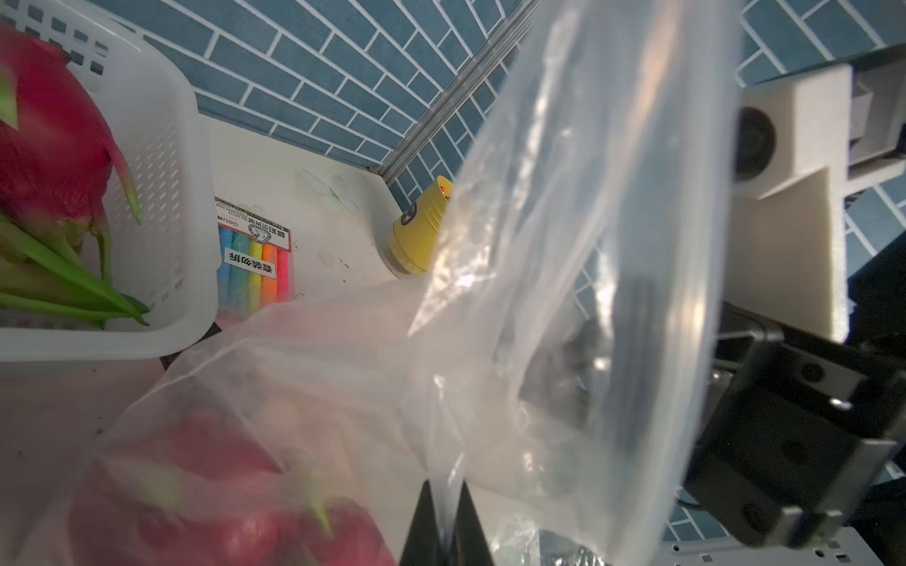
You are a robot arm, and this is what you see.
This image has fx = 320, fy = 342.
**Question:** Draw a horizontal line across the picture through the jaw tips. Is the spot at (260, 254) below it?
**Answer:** No.

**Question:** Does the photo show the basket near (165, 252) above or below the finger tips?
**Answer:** The basket near (165, 252) appears above the finger tips in the photo.

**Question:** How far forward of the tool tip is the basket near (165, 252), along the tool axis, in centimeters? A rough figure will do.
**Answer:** 15 cm ahead.

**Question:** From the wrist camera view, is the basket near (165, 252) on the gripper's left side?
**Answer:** yes

